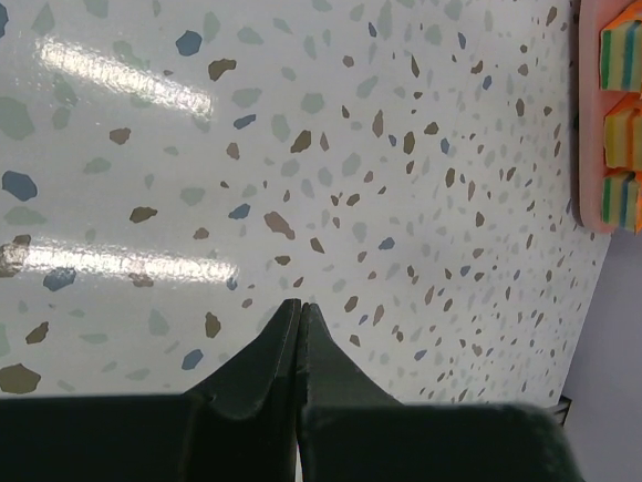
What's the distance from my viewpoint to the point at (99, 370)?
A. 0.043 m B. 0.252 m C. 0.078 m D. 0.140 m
B
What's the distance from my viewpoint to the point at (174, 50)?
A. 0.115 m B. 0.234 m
B
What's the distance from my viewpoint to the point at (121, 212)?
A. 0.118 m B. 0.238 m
B
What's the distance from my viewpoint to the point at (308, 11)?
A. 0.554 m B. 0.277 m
B
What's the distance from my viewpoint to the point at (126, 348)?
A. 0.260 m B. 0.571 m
A
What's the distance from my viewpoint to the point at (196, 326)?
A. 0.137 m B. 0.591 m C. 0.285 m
C
